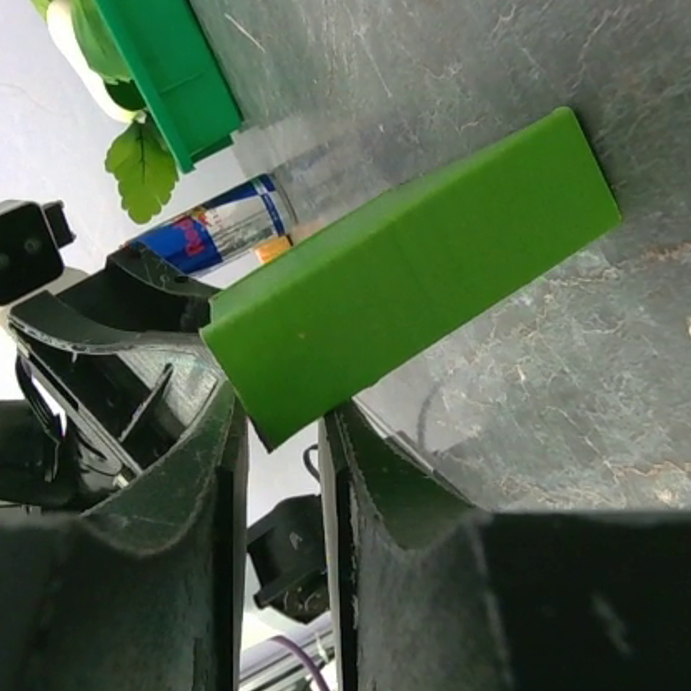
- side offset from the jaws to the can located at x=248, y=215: 3.0 cm left
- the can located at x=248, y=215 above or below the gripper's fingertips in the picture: above
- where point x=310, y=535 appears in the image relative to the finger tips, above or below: below
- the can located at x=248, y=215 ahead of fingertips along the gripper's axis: 30.1 cm
